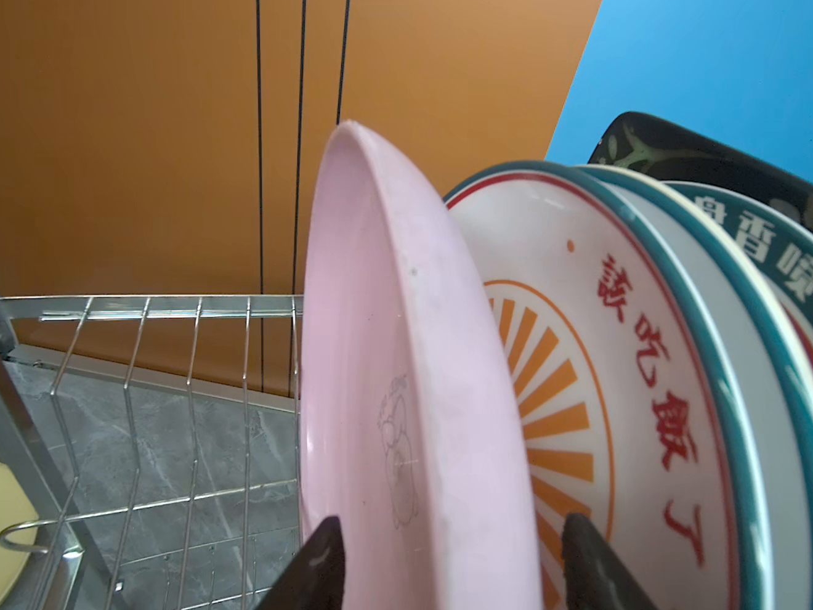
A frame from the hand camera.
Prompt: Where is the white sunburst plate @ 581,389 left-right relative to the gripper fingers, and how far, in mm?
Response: Approximately 39 mm to the right.

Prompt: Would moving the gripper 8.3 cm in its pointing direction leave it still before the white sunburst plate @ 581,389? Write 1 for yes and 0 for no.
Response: 0

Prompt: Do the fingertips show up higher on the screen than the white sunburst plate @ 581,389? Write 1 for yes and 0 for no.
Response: 0.

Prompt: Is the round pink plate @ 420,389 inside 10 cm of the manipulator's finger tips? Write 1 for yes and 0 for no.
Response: 1

